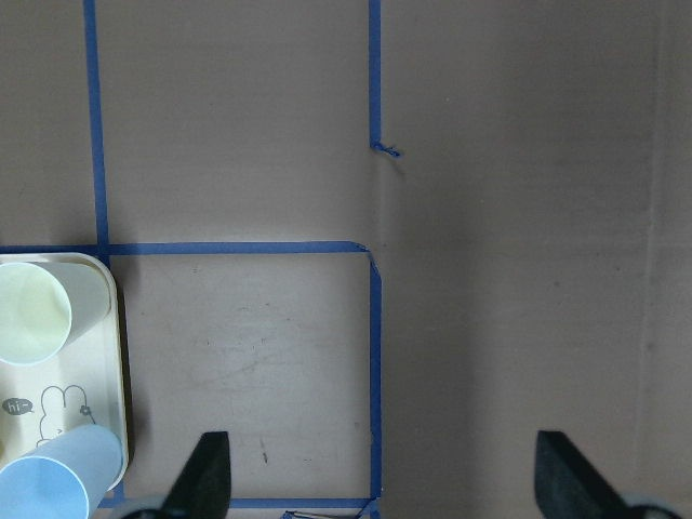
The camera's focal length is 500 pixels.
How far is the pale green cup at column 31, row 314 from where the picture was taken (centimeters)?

Close to 42.4 centimeters.

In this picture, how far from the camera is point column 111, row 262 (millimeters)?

Depth: 445 millimeters.

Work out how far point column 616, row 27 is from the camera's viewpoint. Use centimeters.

Depth: 41.5 centimeters.

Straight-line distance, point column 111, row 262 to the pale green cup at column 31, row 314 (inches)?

About 3.0 inches, straight-line.

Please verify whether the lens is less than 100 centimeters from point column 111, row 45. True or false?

True

